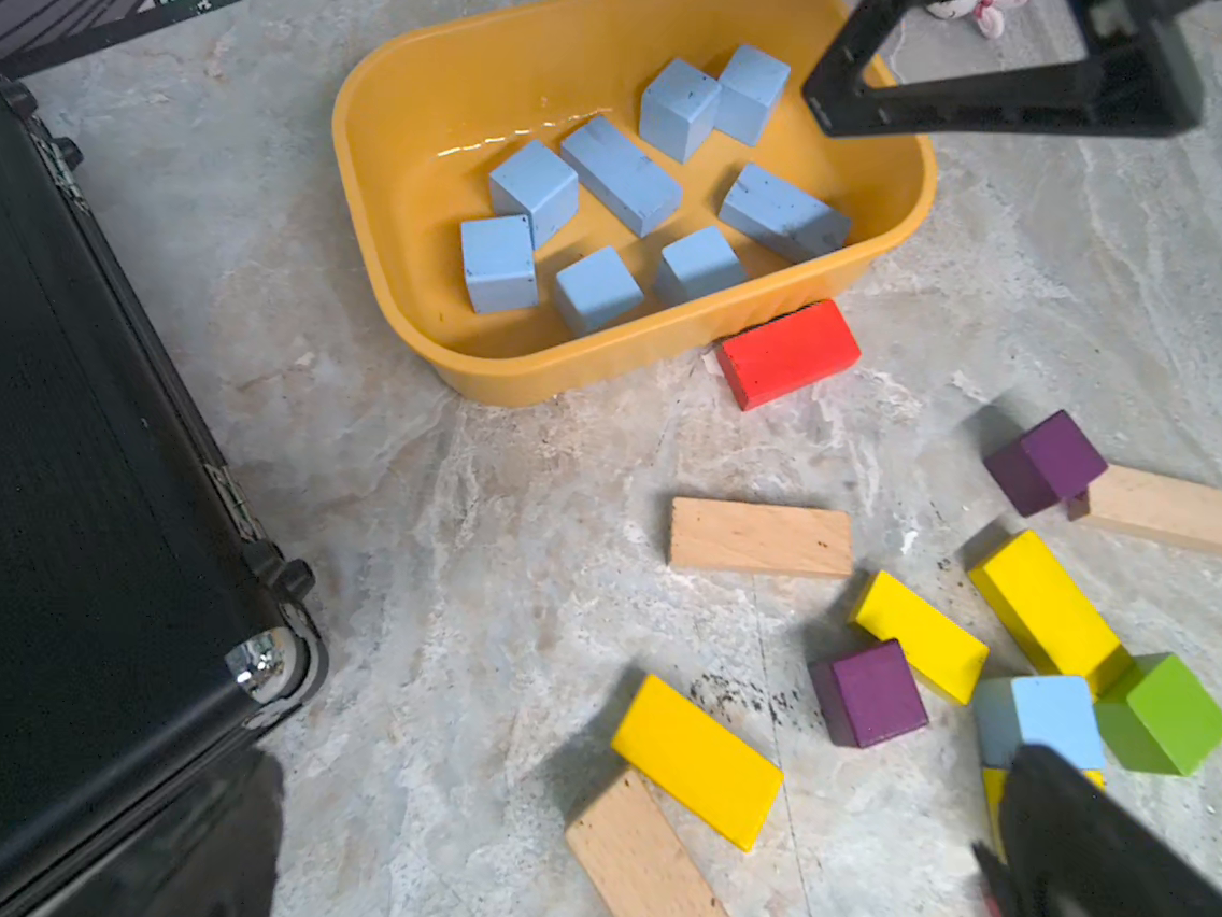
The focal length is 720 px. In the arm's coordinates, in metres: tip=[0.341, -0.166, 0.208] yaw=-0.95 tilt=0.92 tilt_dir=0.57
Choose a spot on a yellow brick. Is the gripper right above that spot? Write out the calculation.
Yellow brick: at (670, 738)
Going straight down, the gripper lands at: (603, 743)
Offset right in the picture: about 0.024 m
Offset up in the picture: about 0.001 m
Picture right, in the arm's axes = (cos(yaw), sin(yaw)) = (cos(-0.95), sin(-0.95)) = (0.582, -0.813)
Picture up, in the arm's axes = (-sin(yaw), cos(yaw)) = (0.813, 0.582)
Move = offset right * picture right + offset up * picture up = 0.024 * (0.582, -0.813) + 0.001 * (0.813, 0.582) = (0.015, -0.019) m
Target = tip + move = (0.341, -0.166) + (0.015, -0.019) = (0.356, -0.185) m
Length of the move = sqrt(0.015^2 + (-0.019)^2) = 0.024 m
Lined up (within 0.02 m)? 0.024 >= 0.02, so no
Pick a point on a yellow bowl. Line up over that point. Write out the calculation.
Yellow bowl: at (484, 84)
Going straight down, the gripper lands at: (603, 743)
Offset right in the picture: about -0.064 m
Offset up in the picture: about 0.270 m
Picture right, in the arm's axes = (cos(yaw), sin(yaw)) = (cos(-0.95), sin(-0.95)) = (0.582, -0.813)
Picture up, in the arm's axes = (-sin(yaw), cos(yaw)) = (0.813, 0.582)
Move = offset right * picture right + offset up * picture up = -0.064 * (0.582, -0.813) + 0.270 * (0.813, 0.582) = (0.182, 0.209) m
Target = tip + move = (0.341, -0.166) + (0.182, 0.209) = (0.523, 0.043) m
Length of the move = sqrt(0.182^2 + 0.209^2) = 0.277 m
Lined up to begin with (within 0.02 m)? 0.277 >= 0.02, so no
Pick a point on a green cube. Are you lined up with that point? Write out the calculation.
Green cube: at (1165, 725)
Going straight down, the gripper lands at: (603, 743)
Offset right in the picture: about 0.208 m
Offset up in the picture: about 0.005 m
Picture right, in the arm's axes = (cos(yaw), sin(yaw)) = (cos(-0.95), sin(-0.95)) = (0.582, -0.813)
Picture up, in the arm's axes = (-sin(yaw), cos(yaw)) = (0.813, 0.582)
Move = offset right * picture right + offset up * picture up = 0.208 * (0.582, -0.813) + 0.005 * (0.813, 0.582) = (0.125, -0.166) m
Target = tip + move = (0.341, -0.166) + (0.125, -0.166) = (0.466, -0.332) m
Length of the move = sqrt(0.125^2 + (-0.166)^2) = 0.208 m
Lined up (within 0.02 m)? 0.208 >= 0.02, so no
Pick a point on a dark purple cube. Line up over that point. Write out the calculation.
Dark purple cube: at (871, 703)
Going straight down, the gripper lands at: (603, 743)
Offset right in the picture: about 0.097 m
Offset up in the picture: about 0.012 m
Picture right, in the arm's axes = (cos(yaw), sin(yaw)) = (cos(-0.95), sin(-0.95)) = (0.582, -0.813)
Picture up, in the arm's axes = (-sin(yaw), cos(yaw)) = (0.813, 0.582)
Move = offset right * picture right + offset up * picture up = 0.097 * (0.582, -0.813) + 0.012 * (0.813, 0.582) = (0.066, -0.072) m
Target = tip + move = (0.341, -0.166) + (0.066, -0.072) = (0.407, -0.238) m
Length of the move = sqrt(0.066^2 + (-0.072)^2) = 0.098 m
Lined up to begin with (within 0.02 m)? 0.098 >= 0.02, so no
